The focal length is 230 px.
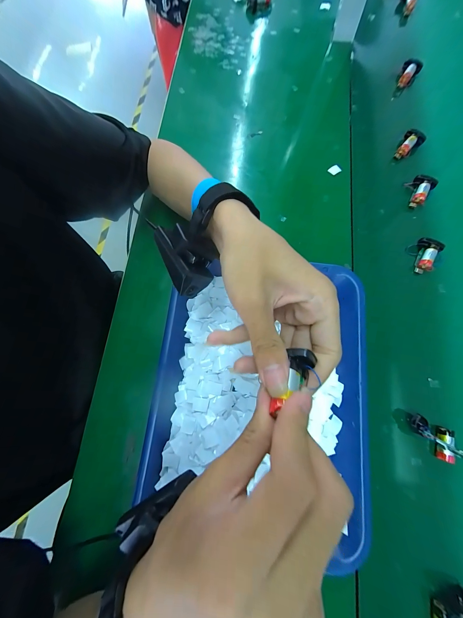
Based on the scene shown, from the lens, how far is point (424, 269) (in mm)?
340

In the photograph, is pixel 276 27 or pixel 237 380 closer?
pixel 237 380

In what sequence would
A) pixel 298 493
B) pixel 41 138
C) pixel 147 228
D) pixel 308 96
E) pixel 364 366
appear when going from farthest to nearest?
pixel 308 96 > pixel 147 228 > pixel 364 366 > pixel 41 138 > pixel 298 493

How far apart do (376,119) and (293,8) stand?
1.129 feet

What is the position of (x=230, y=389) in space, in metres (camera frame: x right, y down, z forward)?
(-0.001, 0.103, 0.295)

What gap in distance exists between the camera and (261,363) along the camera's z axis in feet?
0.469

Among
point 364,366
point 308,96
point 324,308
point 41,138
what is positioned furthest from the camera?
point 308,96

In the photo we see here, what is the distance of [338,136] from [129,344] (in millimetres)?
498

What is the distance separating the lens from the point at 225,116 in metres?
0.421

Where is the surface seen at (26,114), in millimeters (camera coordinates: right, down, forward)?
(-155, -147, 174)

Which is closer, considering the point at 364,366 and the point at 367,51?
the point at 364,366

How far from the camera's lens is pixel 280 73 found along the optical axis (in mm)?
450

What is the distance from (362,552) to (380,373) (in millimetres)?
364

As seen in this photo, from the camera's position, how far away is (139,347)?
35.1cm

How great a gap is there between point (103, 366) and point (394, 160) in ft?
1.953

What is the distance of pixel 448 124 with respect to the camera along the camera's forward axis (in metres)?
0.496

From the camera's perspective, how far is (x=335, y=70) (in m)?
0.442

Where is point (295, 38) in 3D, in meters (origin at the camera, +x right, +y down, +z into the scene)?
(0.131, -0.552, 0.470)

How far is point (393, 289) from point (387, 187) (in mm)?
221

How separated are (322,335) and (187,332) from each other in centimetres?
19.7

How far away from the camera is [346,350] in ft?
0.973

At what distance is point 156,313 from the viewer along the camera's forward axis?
35.9 cm

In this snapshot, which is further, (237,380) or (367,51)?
(367,51)
